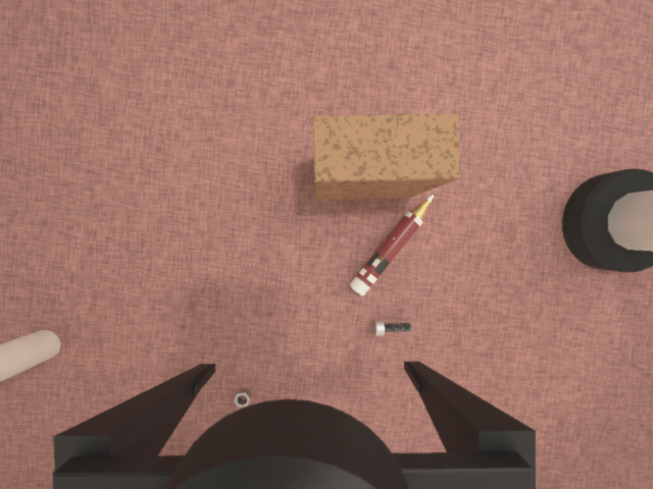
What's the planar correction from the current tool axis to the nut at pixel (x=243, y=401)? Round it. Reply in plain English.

Translate 3 inches to the left and 3 inches down.

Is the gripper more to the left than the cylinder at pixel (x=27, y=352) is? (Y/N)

N

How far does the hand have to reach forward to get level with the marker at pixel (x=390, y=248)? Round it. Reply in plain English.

I'd say 3 inches.

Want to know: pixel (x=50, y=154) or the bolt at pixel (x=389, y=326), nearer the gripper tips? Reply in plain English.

It's the bolt at pixel (x=389, y=326) that's closer.

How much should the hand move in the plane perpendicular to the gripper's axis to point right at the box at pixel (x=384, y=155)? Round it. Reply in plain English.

2 inches to the right and 5 inches up.

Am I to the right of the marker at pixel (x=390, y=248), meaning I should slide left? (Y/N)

N

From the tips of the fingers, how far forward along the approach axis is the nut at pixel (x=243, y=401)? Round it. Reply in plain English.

That'd be 4 inches.

